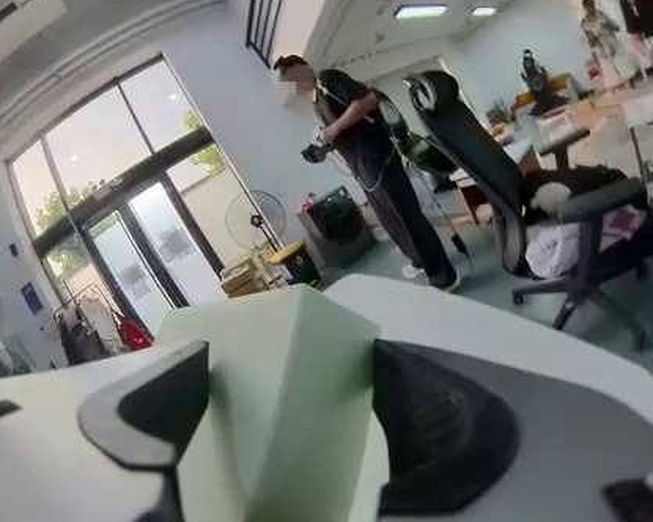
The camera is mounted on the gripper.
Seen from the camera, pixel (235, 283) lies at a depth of 2.63 metres.
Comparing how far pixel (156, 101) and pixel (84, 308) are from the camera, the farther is pixel (156, 101).
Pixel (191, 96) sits 2.61 metres from the camera.
